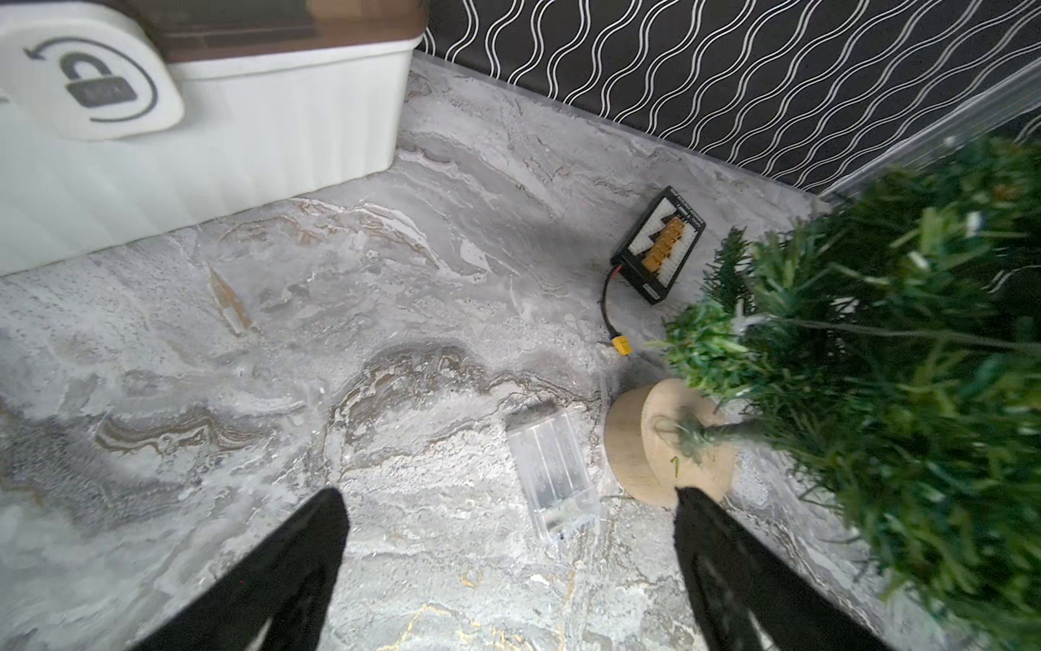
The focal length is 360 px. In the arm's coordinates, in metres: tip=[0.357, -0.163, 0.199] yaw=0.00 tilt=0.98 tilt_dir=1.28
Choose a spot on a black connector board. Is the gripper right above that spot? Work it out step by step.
Black connector board: at (652, 254)
Spot straight below the gripper: (408, 503)
Gap right in the picture ≈ 0.224 m
Gap up in the picture ≈ 0.222 m
Picture right, in the arm's axes = (cos(yaw), sin(yaw)) = (cos(0.00), sin(0.00)) = (1.000, 0.000)
Picture up, in the arm's axes = (-sin(yaw), cos(yaw)) = (0.000, 1.000)
Move = gap right × picture right + gap up × picture up = 0.224 × (1.000, 0.000) + 0.222 × (0.000, 1.000) = (0.224, 0.222) m
Target = tip + move = (0.357, -0.163) + (0.224, 0.222) = (0.581, 0.059) m
Length of the move = √(0.224² + 0.222²) = 0.315 m
Lined up (within 0.02 m)? 0.315 ≥ 0.02, so no
